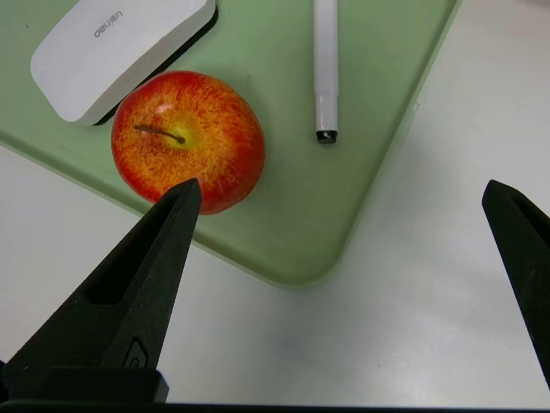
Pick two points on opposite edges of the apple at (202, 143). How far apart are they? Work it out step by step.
True size: about 7.8 cm
Edges: (114, 122), (264, 159)
Size in pixels = sqrt((264 - 114)^2 + (159 - 122)^2) = 154 px
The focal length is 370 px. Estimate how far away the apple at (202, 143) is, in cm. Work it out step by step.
Distance from the camera = focal length * true size / size in pixels = 370 * 7.8 / 154 = 18.7 cm
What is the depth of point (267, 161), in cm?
24.5
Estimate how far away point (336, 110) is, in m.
0.231
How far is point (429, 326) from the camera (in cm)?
22.4
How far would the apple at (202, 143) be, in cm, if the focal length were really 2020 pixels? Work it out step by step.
Distance from the camera = focal length * true size / size in pixels = 2020 * 7.8 / 154 = 102.3 cm
